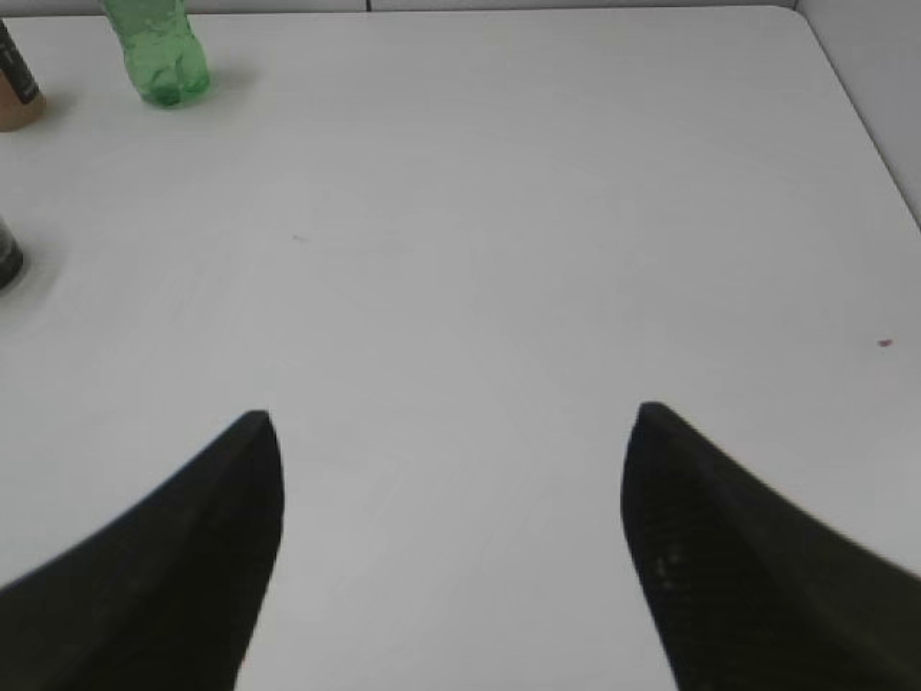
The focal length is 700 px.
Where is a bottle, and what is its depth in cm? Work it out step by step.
Pixel: (164, 56)
Endpoints: (124, 58), (192, 32)
Apparent span = √((192 − 124)² + (58 − 32)²) = 73 px
True span ≈ 5.3 cm
Depth = focal length × true span / apparent span = 700 × 5.3 / 73 = 50.8 cm
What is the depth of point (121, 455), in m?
0.378
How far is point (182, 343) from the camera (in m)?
0.421
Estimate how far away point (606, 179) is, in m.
0.496
